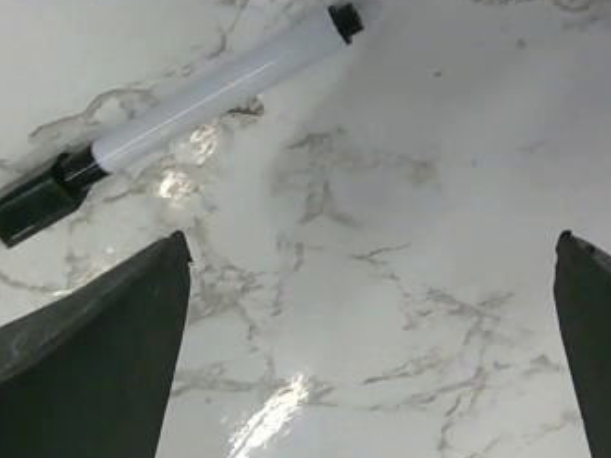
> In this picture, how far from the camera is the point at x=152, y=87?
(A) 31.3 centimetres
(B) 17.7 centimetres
B
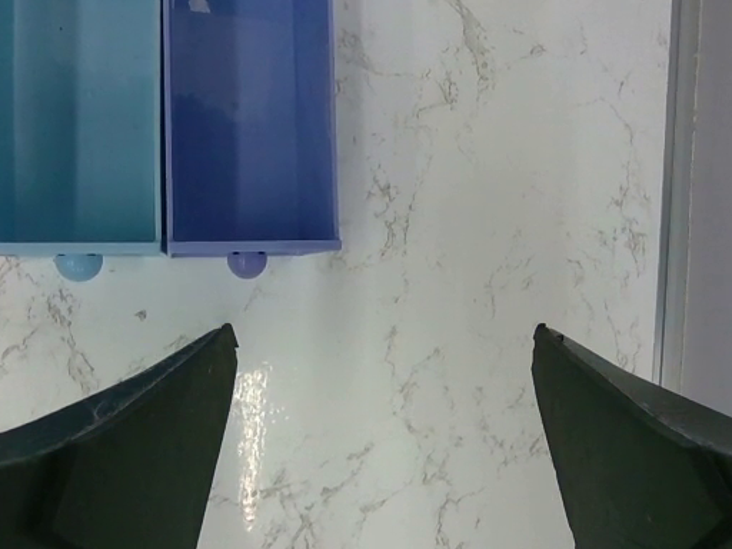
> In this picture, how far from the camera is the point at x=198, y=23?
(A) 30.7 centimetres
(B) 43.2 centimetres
A
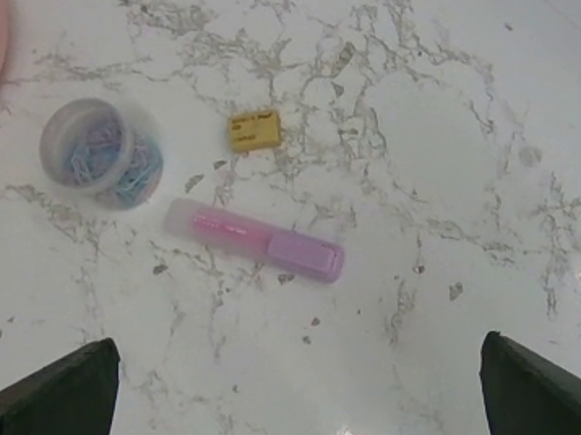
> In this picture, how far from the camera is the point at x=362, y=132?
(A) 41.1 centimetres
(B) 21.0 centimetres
A
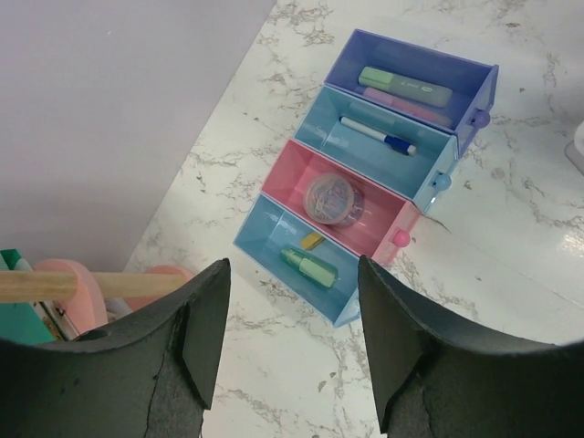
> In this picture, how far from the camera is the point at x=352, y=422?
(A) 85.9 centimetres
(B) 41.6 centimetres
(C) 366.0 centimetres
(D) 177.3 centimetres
B
